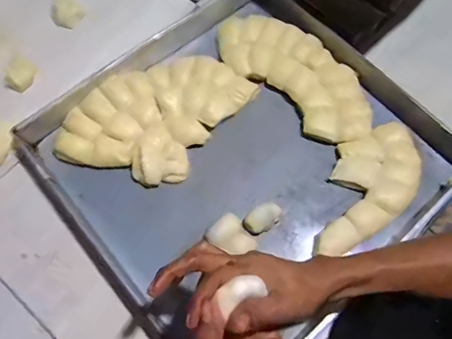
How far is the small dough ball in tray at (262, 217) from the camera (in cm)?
53.4
